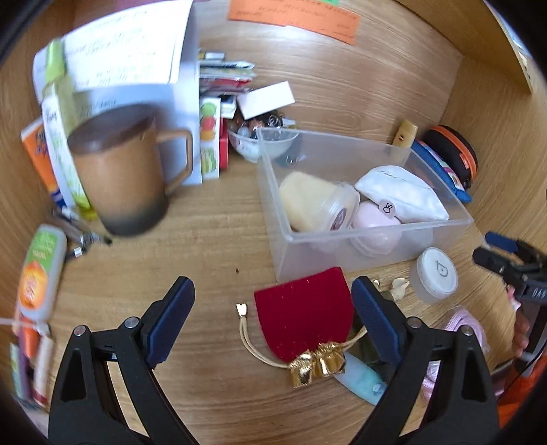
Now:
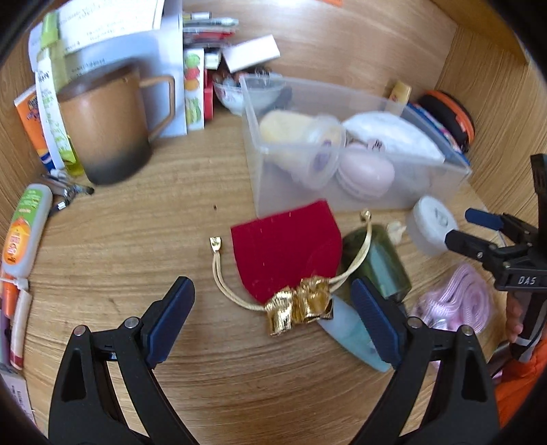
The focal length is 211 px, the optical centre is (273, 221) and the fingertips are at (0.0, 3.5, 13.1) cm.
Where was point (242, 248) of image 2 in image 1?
[265, 312]
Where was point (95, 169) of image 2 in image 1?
[113, 224]
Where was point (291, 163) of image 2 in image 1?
[309, 234]
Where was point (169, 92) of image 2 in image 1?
[186, 147]
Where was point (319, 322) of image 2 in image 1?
[333, 375]
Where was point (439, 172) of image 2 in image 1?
[443, 228]
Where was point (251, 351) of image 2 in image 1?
[276, 397]
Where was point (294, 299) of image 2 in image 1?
[313, 360]
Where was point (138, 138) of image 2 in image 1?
[156, 194]
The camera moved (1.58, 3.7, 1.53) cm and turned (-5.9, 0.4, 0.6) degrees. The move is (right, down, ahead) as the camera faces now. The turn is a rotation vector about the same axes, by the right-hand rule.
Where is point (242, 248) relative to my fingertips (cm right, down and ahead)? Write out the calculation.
In image 1: (265, 312)
Lens distortion: too large to triangulate
Depth ~ 14.9 cm
Right of the camera = (x - centre x) * depth / focal length = (242 - 273) * 14.9 / 211 = -2.2 cm
Down from the camera = (y - centre y) * depth / focal length = (248 - 221) * 14.9 / 211 = 1.9 cm
Offset = (right, down, depth) - fingertips = (-2.2, 1.9, 14.9) - (0.0, 3.5, 13.1) = (-2.2, -1.6, 1.8) cm
Would the fingertips close on that exact spot? no
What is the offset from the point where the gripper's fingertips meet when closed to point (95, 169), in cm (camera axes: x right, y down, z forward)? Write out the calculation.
In image 1: (113, 224)
Lens distortion: too large to triangulate
Depth ~ 14.6 cm
Right of the camera ~ -17.4 cm
Down from the camera ~ -5.0 cm
Offset = (right, down, depth) - fingertips = (-17.4, -5.0, 14.6) - (0.0, 3.5, 13.1) = (-17.4, -8.5, 1.5) cm
Would the fingertips close on that exact spot? no
